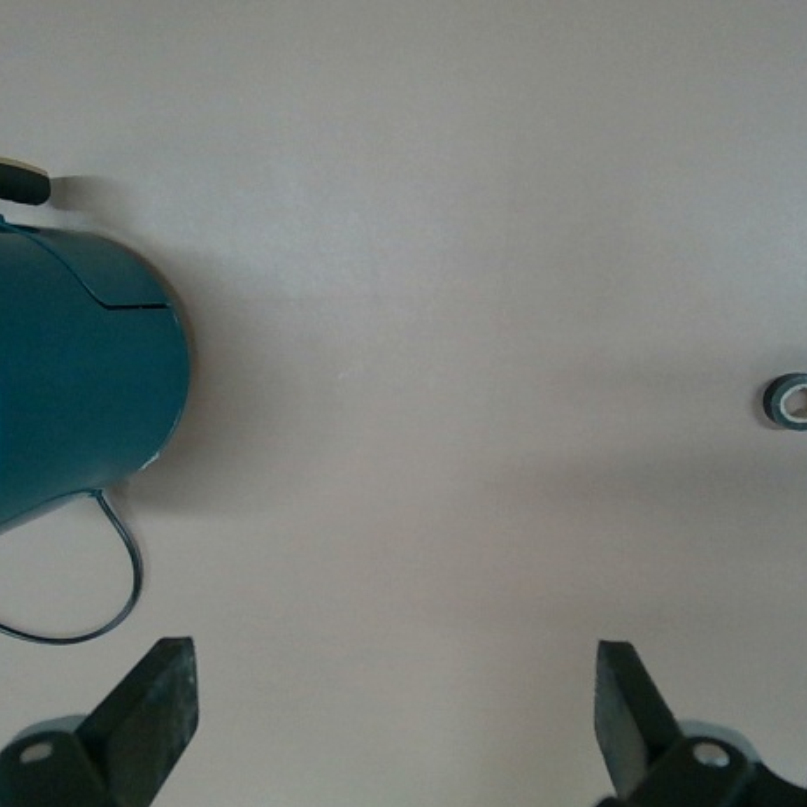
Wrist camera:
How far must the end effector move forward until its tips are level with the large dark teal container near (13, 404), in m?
The large dark teal container near (13, 404) is 0.234 meters ahead.
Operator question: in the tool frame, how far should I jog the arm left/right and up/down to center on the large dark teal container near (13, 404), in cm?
The in-plane displacement from the gripper axis to the large dark teal container near (13, 404) amounts to 23.8 centimeters to the left and 5.6 centimeters up.
